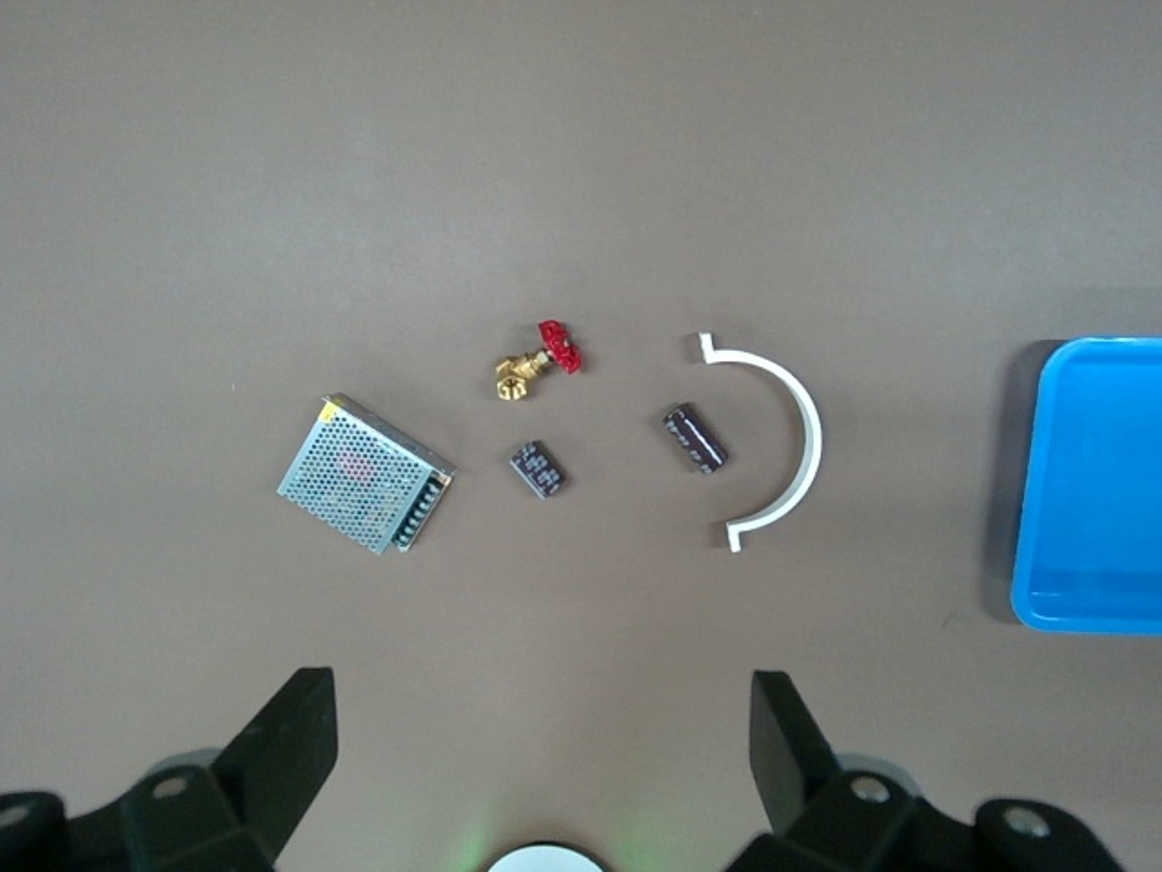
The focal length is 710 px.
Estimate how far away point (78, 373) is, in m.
0.653
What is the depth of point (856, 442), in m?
0.639
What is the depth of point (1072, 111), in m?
0.582
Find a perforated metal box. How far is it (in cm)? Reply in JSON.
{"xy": [360, 473], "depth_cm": 62.6}
